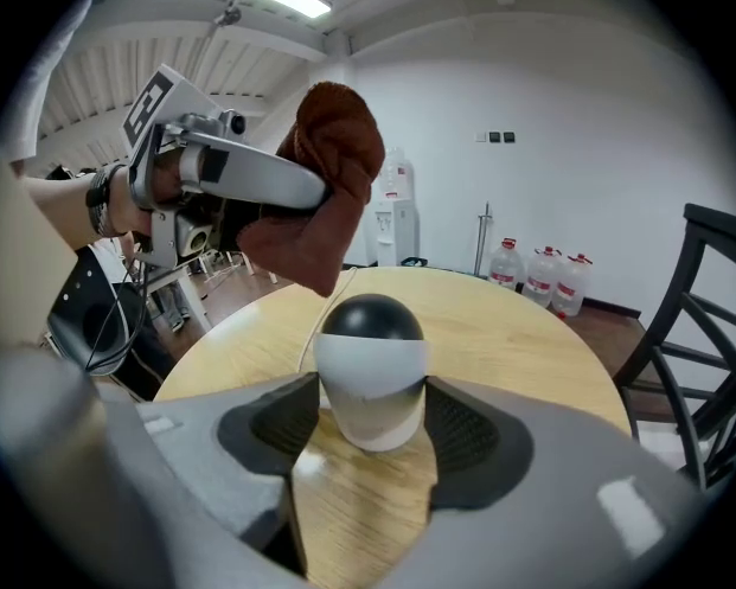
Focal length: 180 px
the point at (420, 205) vs the cloth at (346, 167) depth delta ... 1.46 m
the point at (223, 283) z distance from camera ... 2.46 m
the point at (240, 317) camera range ... 0.30 m
the point at (225, 290) camera range ... 2.22 m
3D distance between the cloth at (346, 167) and the point at (225, 290) ... 2.94 m
the point at (421, 217) depth ... 1.62 m
the point at (281, 217)-the point at (424, 135) closer to camera ... the point at (281, 217)
